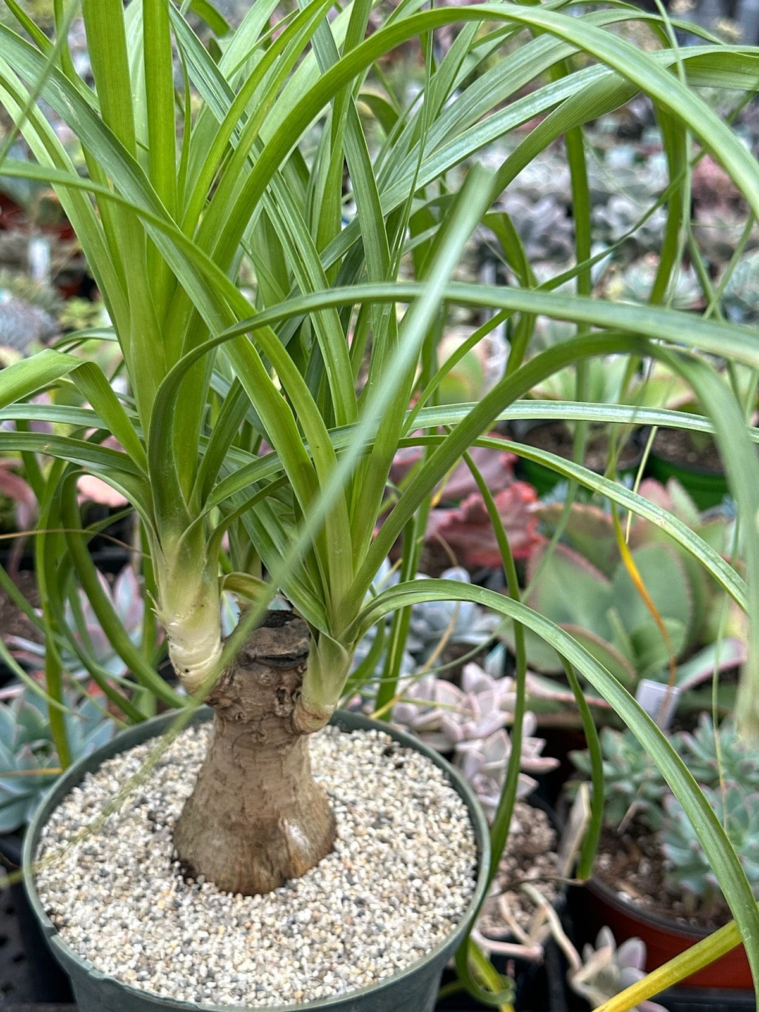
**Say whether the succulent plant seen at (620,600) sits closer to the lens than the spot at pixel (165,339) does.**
no

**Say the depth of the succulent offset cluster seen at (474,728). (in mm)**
598 mm

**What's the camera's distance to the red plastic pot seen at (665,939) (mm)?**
565 mm

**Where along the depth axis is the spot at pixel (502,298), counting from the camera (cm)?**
32.2 cm

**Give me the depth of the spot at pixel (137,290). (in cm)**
38.7 cm

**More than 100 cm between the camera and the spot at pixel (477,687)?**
no

